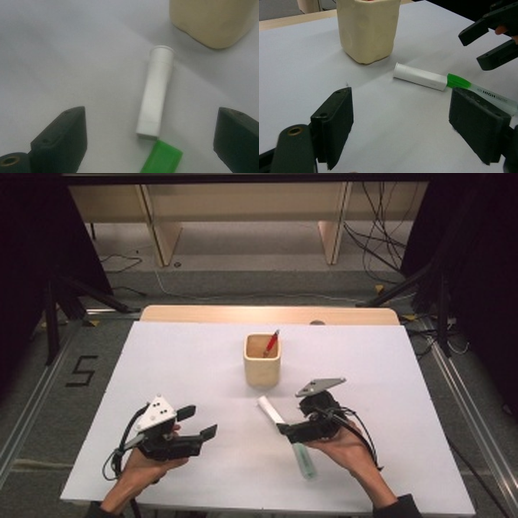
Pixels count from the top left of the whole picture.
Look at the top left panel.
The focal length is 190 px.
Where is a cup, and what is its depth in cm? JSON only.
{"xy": [218, 20], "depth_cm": 17.0}
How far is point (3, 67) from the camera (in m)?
0.229
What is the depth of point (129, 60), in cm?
21.5
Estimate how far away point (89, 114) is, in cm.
19.1
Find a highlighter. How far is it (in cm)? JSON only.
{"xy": [153, 131], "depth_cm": 15.6}
